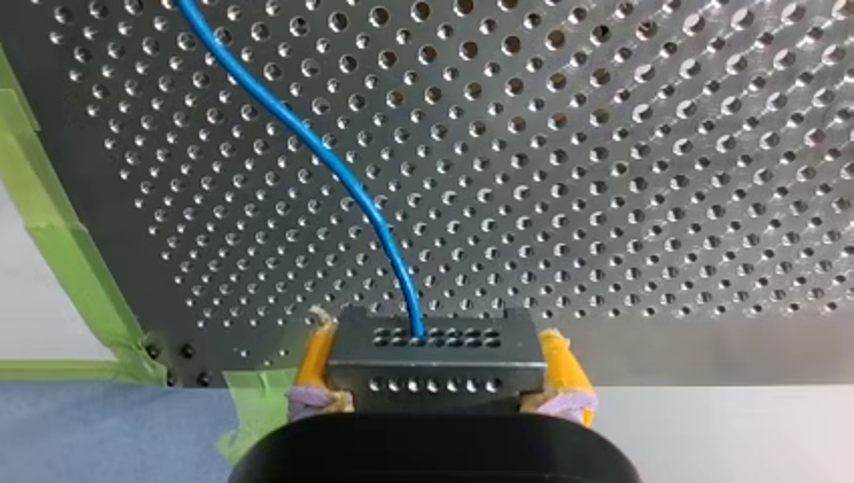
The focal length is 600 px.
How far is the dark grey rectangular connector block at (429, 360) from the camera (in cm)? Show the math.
Actual span ≈ 4.0 cm
Endpoints: (331, 359), (544, 362)
Span in the image = √((544 − 331)² + (362 − 359)²) = 213 px
Depth = focal length × actual span / span in the image = 600 × 4.0 / 213 = 11.3 cm
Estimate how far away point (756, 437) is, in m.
0.431
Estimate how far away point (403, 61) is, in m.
0.296
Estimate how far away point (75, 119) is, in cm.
34.1
